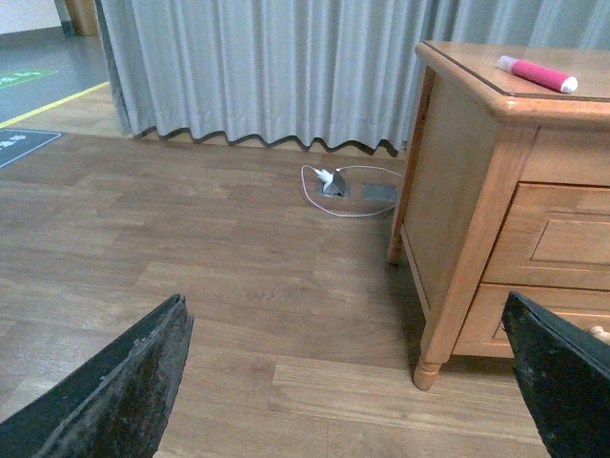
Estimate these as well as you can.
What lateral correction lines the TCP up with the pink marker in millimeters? 248 millimetres right
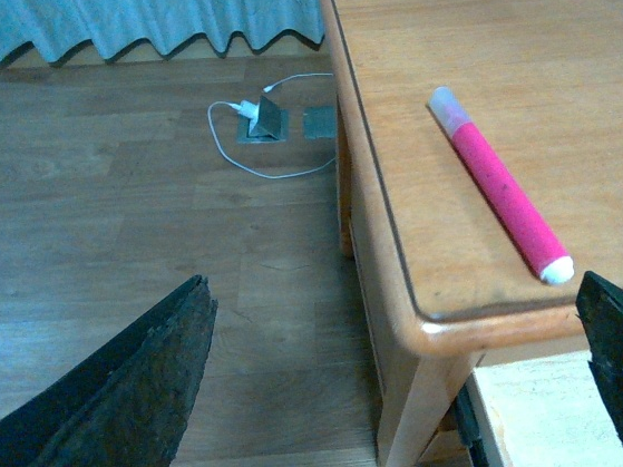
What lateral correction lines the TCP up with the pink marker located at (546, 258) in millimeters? 78 millimetres right
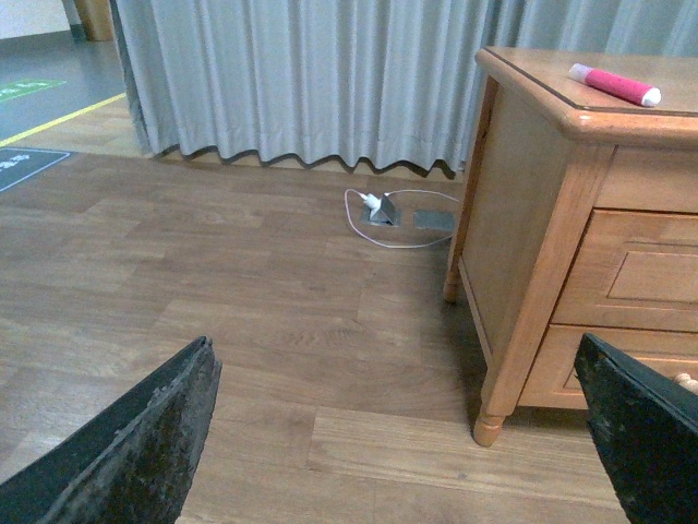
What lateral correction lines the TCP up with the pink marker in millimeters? 248 millimetres right
